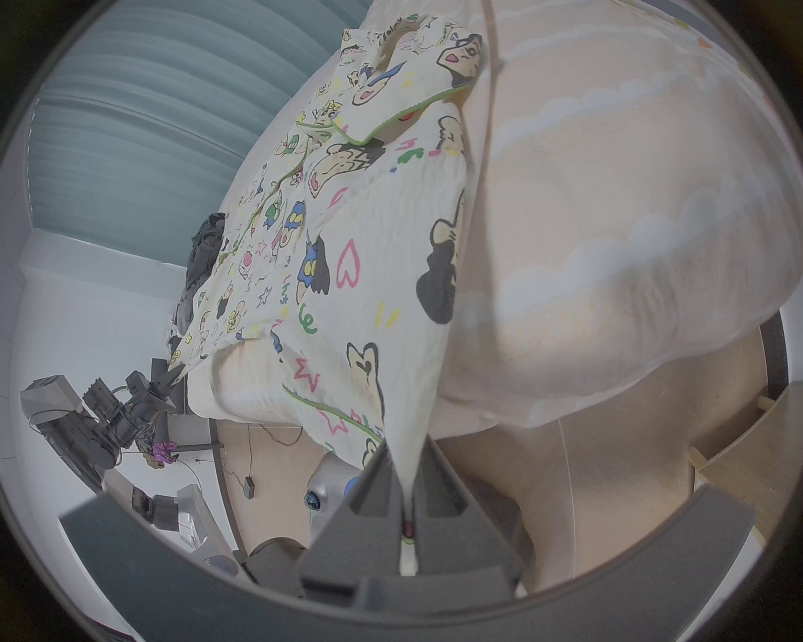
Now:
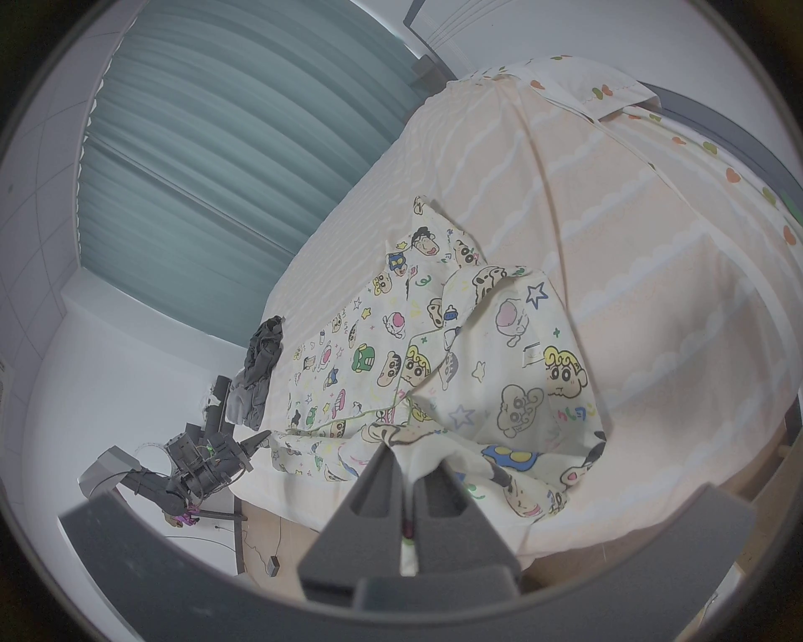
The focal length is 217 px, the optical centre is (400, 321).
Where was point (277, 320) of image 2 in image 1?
[221, 215]
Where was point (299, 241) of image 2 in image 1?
[250, 143]
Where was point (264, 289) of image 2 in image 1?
[216, 201]
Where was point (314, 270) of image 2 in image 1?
[258, 156]
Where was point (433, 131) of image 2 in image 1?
out of view
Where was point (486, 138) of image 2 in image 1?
out of view
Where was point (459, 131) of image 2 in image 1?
out of view
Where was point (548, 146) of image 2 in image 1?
out of view
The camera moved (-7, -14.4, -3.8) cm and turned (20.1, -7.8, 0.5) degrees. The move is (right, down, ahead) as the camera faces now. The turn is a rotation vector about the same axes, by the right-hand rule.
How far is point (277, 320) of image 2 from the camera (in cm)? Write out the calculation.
In image 1: (221, 215)
Lens distortion: too large to triangulate
Depth ~ 88.4 cm
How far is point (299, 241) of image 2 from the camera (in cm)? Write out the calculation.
In image 1: (250, 143)
Lens distortion: too large to triangulate
Depth ~ 163.1 cm
